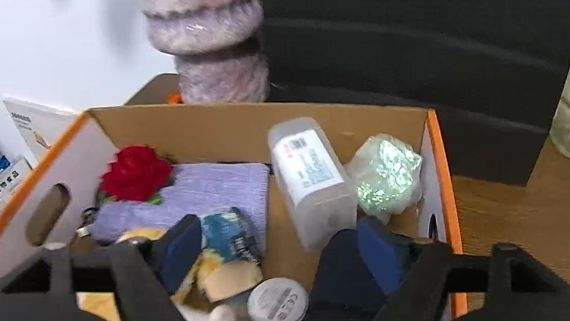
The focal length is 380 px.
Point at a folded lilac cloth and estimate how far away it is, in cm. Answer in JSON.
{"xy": [210, 194], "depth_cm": 31.3}
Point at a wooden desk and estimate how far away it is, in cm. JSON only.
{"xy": [551, 224], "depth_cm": 25.4}
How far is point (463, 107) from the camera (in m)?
0.283
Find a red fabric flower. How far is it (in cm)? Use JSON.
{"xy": [136, 174], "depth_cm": 29.3}
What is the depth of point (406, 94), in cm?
30.3
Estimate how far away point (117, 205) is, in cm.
29.4
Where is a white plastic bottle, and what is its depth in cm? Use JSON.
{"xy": [312, 179], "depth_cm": 24.7}
